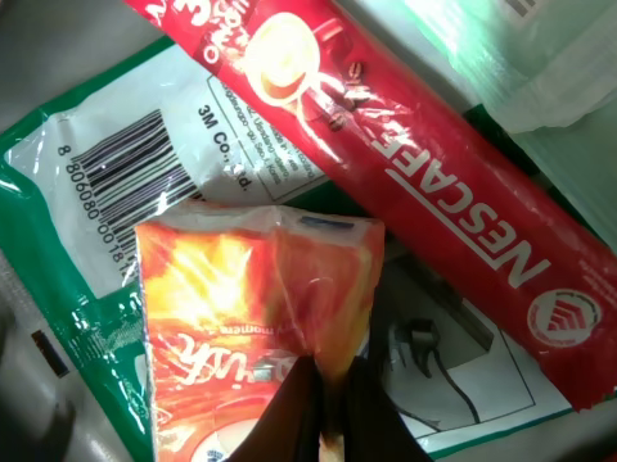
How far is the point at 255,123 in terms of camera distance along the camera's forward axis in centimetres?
10.2

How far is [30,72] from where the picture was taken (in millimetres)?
114

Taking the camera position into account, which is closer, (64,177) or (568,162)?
(568,162)

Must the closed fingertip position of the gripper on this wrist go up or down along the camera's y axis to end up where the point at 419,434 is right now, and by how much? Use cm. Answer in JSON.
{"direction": "down", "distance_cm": 2.4}

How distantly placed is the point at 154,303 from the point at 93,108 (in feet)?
0.184

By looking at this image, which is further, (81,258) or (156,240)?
(81,258)

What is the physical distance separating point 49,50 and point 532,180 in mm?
126

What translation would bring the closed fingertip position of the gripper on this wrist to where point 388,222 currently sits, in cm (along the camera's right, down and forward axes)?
(1.6, -3.6, 0.3)

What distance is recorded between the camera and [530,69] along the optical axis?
8.3 cm

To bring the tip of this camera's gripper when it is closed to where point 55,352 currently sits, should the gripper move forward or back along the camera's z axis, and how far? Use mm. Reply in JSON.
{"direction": "forward", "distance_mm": 38}

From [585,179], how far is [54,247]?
0.137 metres

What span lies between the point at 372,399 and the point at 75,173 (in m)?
0.095

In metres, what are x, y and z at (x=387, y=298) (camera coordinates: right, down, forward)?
(0.021, 0.018, 0.108)

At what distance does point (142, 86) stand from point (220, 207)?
3.7 centimetres

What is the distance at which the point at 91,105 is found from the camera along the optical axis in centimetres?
11.0

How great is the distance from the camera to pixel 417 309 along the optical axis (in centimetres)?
10.8

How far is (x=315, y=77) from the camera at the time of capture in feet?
0.290

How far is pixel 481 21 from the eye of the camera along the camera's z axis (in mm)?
85

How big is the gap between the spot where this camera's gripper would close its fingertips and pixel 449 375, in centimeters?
3.8

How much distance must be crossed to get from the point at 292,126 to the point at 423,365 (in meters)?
0.071

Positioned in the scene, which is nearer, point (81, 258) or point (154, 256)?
point (154, 256)

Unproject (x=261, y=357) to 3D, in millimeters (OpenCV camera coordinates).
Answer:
(-10, 26, 86)

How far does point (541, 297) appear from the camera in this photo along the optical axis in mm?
94

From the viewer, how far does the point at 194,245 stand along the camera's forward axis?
85mm

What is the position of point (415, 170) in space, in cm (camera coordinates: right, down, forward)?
(2.4, -1.3, 9.1)
